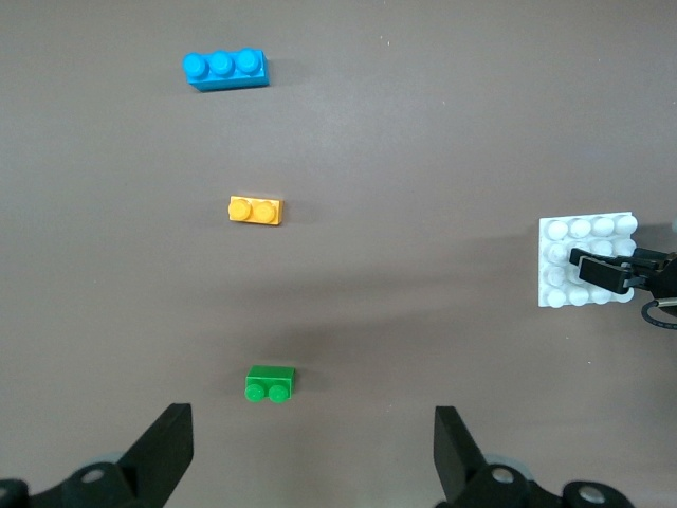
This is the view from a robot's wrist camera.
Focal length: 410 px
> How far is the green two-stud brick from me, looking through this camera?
That's 55.8 cm.
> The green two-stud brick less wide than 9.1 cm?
Yes.
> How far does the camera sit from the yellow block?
Approximately 52.5 cm.
